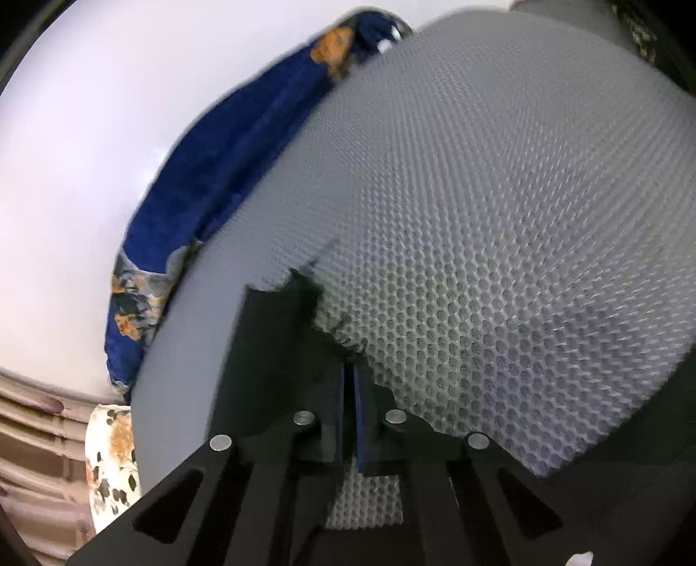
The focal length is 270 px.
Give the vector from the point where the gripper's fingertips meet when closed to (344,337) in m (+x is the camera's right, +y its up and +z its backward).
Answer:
(-0.002, 0.013, -0.017)

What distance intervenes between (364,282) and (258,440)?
0.10m

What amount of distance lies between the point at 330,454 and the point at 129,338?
550mm

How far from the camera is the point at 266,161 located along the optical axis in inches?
10.22

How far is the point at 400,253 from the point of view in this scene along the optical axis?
0.14 m

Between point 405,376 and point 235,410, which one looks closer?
point 405,376

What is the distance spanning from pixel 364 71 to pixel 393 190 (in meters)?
0.19

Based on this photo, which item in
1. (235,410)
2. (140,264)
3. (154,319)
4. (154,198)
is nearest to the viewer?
(235,410)

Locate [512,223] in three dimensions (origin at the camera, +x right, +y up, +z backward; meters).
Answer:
(0.075, 0.033, -0.102)

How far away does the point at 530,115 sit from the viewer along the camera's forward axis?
10.1cm

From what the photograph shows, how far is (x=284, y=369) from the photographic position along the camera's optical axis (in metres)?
0.15

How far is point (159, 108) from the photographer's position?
22.0 cm

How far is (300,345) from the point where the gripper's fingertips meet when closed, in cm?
3.6

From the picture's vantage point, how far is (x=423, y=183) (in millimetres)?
138

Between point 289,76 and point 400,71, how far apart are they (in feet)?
0.38

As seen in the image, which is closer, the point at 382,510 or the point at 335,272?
the point at 382,510

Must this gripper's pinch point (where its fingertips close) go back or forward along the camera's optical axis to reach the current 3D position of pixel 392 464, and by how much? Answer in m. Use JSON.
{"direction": "back", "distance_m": 0.065}

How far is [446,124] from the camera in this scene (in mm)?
137

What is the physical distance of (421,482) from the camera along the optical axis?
0.168 ft

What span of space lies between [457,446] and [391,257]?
10.0 cm

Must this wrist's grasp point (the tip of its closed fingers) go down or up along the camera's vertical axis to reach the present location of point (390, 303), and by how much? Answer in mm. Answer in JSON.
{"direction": "up", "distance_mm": 32}

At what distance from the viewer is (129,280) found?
32.5 cm

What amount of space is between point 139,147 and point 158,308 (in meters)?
0.26

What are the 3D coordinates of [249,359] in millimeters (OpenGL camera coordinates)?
(-62, -40, -158)

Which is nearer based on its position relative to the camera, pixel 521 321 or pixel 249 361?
pixel 521 321

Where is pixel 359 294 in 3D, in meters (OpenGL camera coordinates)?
(0.007, 0.001, -0.147)

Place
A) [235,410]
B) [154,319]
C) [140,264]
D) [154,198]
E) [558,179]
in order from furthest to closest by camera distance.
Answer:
[154,319] > [140,264] > [154,198] > [235,410] > [558,179]
